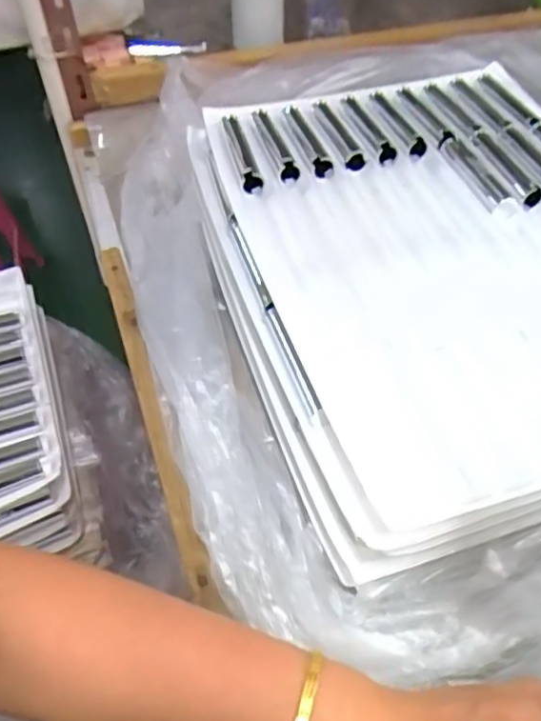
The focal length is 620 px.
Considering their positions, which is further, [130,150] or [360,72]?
[130,150]

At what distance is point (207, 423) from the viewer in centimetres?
42.1

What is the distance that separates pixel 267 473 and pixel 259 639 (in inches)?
4.79

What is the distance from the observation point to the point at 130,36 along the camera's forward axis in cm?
84.5

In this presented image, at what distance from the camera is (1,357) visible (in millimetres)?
676

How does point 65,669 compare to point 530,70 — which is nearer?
point 65,669

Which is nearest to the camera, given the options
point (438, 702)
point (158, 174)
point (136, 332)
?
point (438, 702)

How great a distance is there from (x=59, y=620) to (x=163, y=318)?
23.3cm

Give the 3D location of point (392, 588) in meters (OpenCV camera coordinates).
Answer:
(0.076, 0.142, 0.381)

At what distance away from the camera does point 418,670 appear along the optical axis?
1.143 feet

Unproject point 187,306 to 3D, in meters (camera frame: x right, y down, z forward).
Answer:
(-0.064, -0.042, 0.490)

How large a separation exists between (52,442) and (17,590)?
315mm

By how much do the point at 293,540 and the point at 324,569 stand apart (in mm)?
28

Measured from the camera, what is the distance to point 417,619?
1.239 feet

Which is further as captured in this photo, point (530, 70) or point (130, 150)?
point (130, 150)

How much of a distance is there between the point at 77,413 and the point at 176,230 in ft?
0.902

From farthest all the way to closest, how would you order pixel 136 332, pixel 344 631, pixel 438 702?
1. pixel 136 332
2. pixel 344 631
3. pixel 438 702

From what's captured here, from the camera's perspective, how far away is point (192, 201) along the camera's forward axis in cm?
61.2

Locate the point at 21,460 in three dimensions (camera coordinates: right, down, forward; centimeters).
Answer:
(-23.2, 9.4, 59.8)

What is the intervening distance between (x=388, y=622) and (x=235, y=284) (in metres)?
0.261

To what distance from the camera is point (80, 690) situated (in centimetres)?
30.5

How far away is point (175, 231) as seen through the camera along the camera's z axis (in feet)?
1.931

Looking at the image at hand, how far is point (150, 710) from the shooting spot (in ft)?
0.986
